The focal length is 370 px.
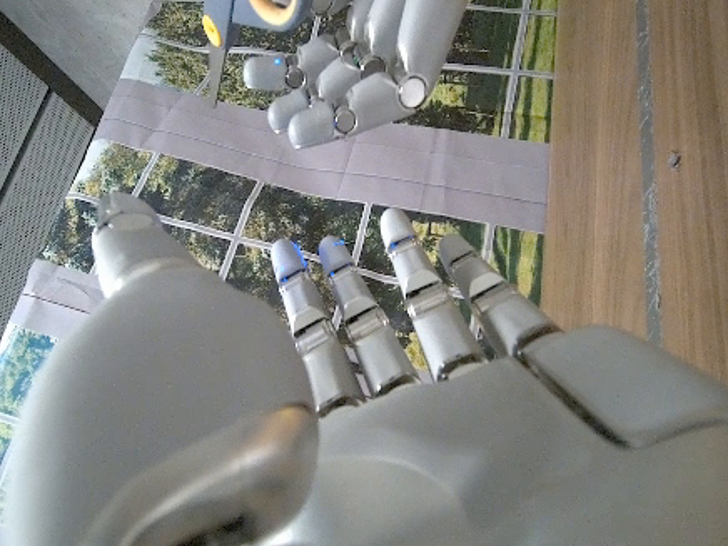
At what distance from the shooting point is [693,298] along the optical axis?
240mm

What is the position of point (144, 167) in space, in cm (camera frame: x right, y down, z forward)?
(-39.7, -17.3, 66.6)

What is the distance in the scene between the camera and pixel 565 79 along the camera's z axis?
58.8 cm

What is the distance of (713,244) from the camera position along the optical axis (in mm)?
232

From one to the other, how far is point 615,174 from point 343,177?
16.12 inches

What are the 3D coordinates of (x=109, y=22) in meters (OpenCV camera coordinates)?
(-0.758, -0.681, 1.112)

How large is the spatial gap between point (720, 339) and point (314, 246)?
49.2 centimetres

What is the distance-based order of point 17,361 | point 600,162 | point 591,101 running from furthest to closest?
point 17,361, point 591,101, point 600,162

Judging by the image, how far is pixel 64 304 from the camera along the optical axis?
0.56 meters

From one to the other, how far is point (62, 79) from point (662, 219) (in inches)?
69.82

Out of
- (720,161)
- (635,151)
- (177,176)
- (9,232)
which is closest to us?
(720,161)

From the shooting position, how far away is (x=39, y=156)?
1.28 m

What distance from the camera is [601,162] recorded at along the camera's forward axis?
411mm

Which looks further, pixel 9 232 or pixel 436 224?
pixel 9 232

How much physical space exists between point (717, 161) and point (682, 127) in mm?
54

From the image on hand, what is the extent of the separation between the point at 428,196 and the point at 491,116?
182 millimetres

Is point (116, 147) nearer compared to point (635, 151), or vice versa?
point (635, 151)

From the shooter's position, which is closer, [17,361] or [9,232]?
[17,361]

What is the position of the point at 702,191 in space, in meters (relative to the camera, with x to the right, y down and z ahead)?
(0.217, -0.048, 0.249)

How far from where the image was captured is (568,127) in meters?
0.54

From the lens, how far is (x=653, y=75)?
33.4 cm

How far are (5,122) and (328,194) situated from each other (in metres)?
1.24

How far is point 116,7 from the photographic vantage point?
1061 mm
